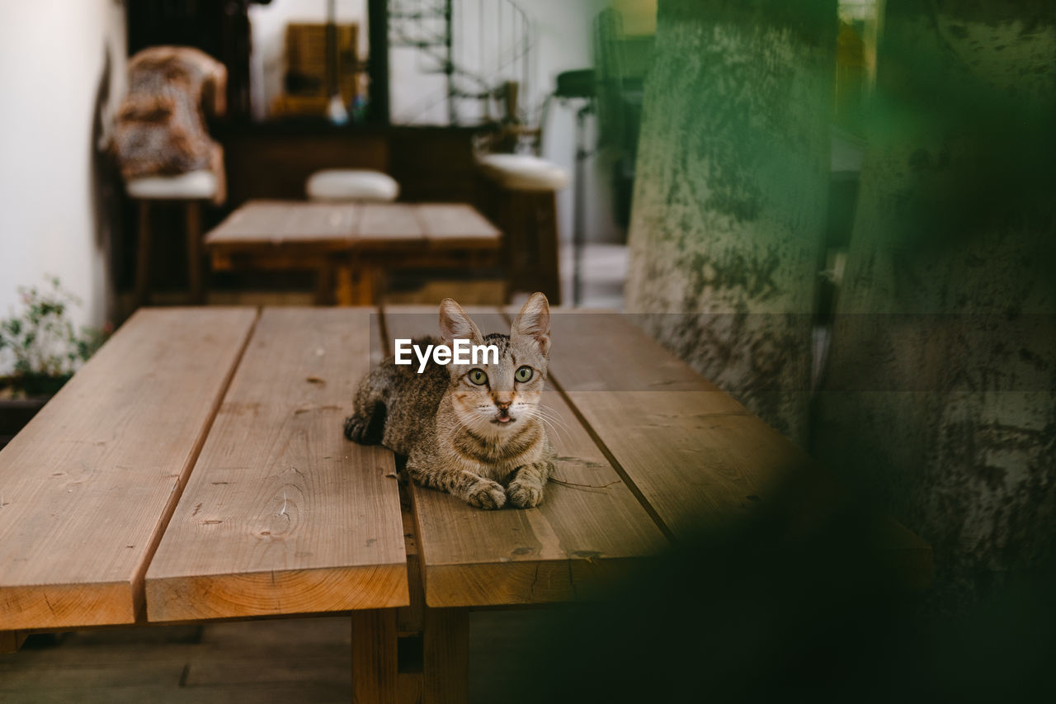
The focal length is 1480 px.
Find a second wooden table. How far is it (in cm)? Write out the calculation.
Location: (353, 241)
Edge pixels: (205, 241), (501, 237)
Size in pixels = sqrt((501 - 205)^2 + (241 - 237)^2) = 296 px
Real size: about 89.4 cm
Distance from the camera = focal length * real size / size in pixels = 1480 * 89.4 / 296 = 447.0 cm
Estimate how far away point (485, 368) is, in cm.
251.6
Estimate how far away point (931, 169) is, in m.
2.000
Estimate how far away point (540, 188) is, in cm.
559.6
